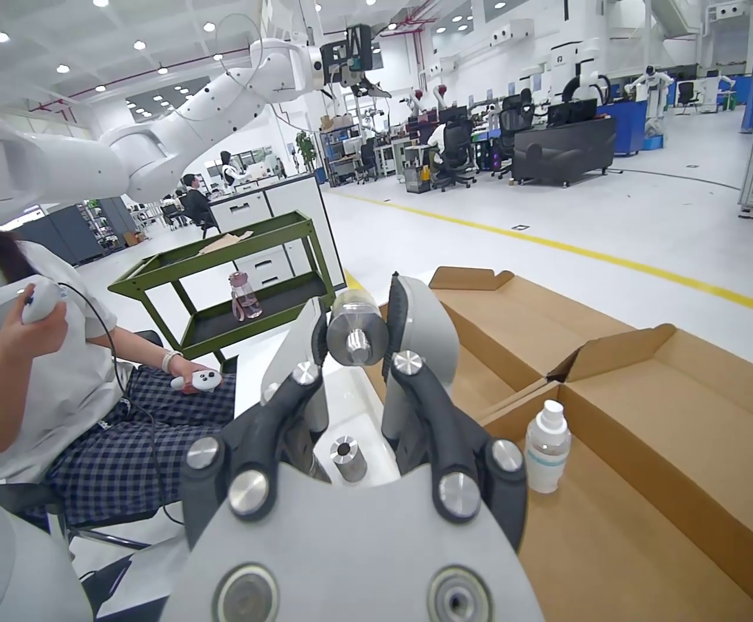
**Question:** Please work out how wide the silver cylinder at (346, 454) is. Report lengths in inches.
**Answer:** 1.4 in

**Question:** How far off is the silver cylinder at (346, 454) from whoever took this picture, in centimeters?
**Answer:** 37.2 cm

